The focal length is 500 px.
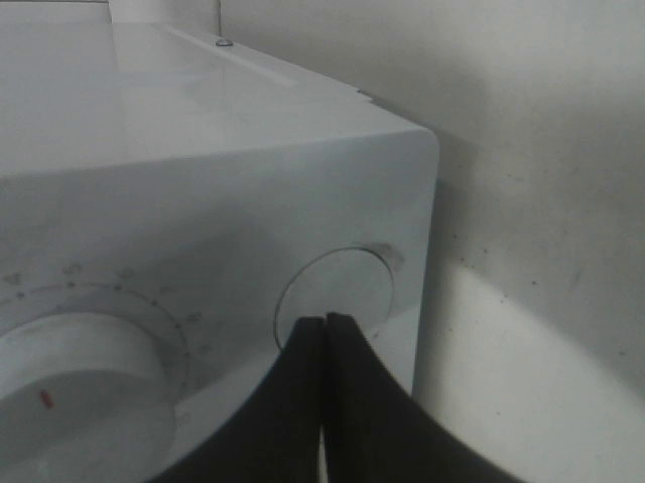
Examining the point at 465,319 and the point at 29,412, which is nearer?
the point at 29,412

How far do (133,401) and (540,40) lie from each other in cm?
11.5

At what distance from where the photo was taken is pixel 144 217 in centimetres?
9.7

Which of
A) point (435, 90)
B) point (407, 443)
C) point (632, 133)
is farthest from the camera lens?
point (435, 90)

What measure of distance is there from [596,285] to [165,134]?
100 mm

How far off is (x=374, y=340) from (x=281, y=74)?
0.098 meters

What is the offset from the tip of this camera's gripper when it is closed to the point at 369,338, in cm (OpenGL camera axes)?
(1.3, -0.1, -1.9)

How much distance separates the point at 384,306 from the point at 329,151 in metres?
0.049

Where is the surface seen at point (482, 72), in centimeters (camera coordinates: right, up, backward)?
(4.2, 3.9, -13.3)

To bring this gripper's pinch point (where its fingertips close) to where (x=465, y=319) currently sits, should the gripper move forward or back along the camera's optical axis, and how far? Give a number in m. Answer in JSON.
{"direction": "forward", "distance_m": 0.036}

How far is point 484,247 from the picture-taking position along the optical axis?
0.470 ft

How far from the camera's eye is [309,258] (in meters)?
0.119

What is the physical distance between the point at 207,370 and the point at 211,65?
118mm

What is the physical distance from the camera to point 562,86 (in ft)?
0.368

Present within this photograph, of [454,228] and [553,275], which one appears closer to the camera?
[553,275]

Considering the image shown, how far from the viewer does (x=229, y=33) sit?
317mm

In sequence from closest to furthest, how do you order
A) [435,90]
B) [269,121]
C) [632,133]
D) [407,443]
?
[407,443] < [632,133] < [269,121] < [435,90]

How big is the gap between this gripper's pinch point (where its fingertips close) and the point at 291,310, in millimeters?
13

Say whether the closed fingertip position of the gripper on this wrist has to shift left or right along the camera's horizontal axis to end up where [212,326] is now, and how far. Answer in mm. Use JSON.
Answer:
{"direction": "left", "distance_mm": 25}

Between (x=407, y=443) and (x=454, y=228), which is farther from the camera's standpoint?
(x=454, y=228)

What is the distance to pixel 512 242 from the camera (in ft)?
0.437

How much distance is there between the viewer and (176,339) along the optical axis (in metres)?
0.111

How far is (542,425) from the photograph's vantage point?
5.31 inches

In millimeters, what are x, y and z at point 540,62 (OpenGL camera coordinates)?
(50, 36, -116)

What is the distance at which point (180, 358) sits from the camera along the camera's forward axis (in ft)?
0.371

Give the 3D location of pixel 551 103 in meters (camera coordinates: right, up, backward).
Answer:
(0.052, 0.027, -0.115)

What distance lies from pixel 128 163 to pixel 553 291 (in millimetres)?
101
